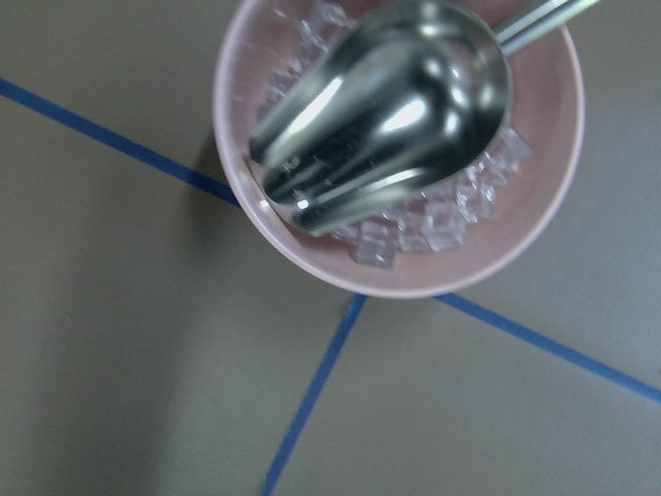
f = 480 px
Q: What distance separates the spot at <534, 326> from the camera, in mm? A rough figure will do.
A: 371 mm
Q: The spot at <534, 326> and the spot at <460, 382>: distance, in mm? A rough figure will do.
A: 73 mm
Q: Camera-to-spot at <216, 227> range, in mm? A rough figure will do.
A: 327 mm
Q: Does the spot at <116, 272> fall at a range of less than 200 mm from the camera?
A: No
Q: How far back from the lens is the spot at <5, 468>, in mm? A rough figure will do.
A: 321 mm
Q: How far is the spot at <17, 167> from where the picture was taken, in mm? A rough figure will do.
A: 305 mm
